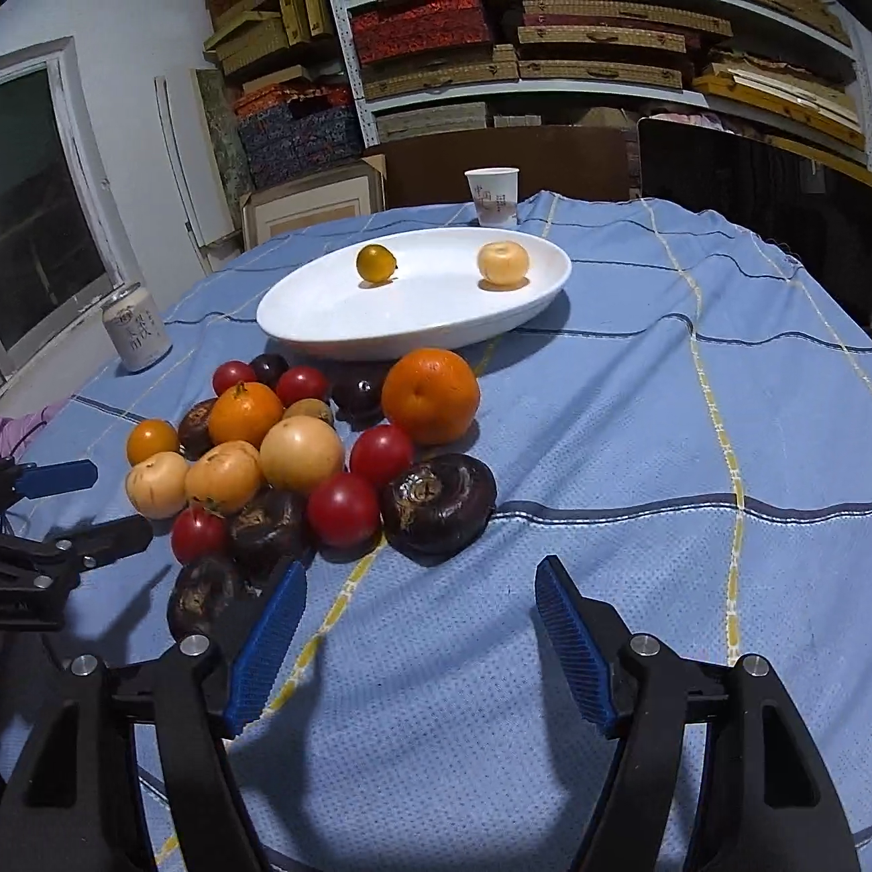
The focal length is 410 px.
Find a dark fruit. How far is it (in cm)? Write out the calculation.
Position in the image: (437, 507)
Edges: (384, 525), (495, 489)
Size in pixels = sqrt((495 - 384)**2 + (525 - 489)**2) = 117 px
Actual size ~ 4.7 cm
Depth = focal length * actual size / size in pixels = 410 * 4.7 / 117 = 16.5 cm
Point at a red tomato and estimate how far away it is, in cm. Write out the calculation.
Position in the image: (343, 507)
Edges: (313, 530), (374, 492)
Size in pixels = sqrt((374 - 313)**2 + (530 - 492)**2) = 72 px
Actual size ~ 3.0 cm
Depth = focal length * actual size / size in pixels = 410 * 3.0 / 72 = 17.1 cm
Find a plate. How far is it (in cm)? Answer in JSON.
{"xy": [320, 310], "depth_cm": 34.9}
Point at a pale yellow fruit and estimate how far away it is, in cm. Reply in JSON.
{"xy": [504, 261], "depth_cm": 30.4}
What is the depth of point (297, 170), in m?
1.34
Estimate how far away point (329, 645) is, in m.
0.14
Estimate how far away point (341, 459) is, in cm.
19.3
